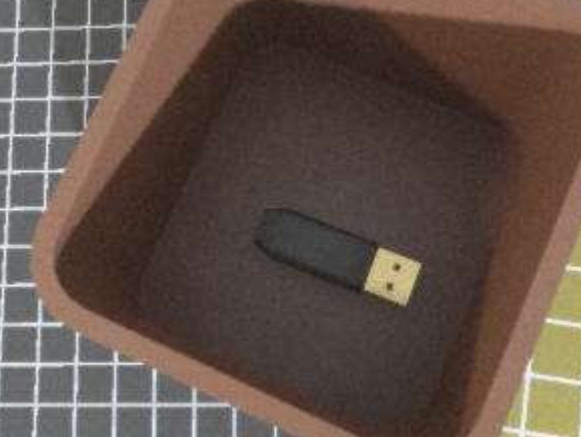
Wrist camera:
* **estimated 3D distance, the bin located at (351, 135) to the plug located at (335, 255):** 1.4 inches
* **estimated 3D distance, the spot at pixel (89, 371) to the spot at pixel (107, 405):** 0.4 inches
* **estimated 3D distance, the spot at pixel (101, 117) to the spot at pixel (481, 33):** 3.3 inches
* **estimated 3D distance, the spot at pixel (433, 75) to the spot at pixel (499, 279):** 2.3 inches
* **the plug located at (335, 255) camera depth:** 9.3 inches
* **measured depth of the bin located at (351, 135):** 9.8 inches
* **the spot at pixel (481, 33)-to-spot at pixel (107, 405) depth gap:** 1.9 inches
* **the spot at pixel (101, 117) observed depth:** 6.8 inches
